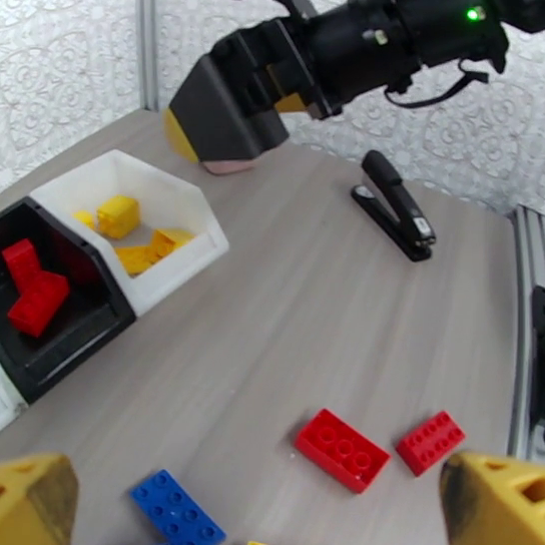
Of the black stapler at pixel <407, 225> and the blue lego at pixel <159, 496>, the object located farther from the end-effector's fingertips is the black stapler.
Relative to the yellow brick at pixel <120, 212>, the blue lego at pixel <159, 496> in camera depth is closer.
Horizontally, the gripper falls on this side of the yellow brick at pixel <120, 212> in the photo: right
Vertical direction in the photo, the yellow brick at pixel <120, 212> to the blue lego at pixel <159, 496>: down.
